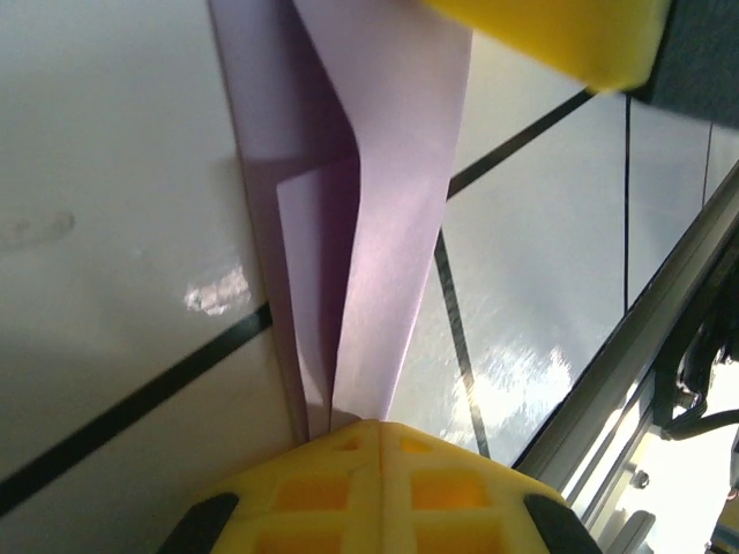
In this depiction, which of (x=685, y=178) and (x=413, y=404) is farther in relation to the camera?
(x=685, y=178)

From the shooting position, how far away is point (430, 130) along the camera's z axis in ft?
0.282

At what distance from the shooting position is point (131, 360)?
0.060 metres

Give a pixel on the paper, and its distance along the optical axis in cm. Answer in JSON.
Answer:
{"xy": [394, 173], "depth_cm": 8.2}

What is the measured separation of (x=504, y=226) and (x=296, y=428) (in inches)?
2.74

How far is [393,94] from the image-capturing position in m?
0.078

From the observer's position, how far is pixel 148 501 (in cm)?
6.6

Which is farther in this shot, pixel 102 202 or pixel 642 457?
pixel 642 457

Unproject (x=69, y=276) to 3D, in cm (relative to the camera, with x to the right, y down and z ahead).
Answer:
(-3.5, 0.0, 5.3)

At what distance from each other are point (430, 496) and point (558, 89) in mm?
103

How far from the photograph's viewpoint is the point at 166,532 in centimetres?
6.9

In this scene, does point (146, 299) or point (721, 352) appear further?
point (721, 352)

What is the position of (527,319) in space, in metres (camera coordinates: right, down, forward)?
(0.047, 0.011, 0.133)

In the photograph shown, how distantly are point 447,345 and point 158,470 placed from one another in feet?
0.217

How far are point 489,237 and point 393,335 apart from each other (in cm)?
3.7

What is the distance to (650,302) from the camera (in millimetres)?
224

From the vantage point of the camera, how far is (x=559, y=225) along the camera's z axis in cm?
13.4

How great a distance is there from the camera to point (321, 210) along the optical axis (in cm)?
7.5
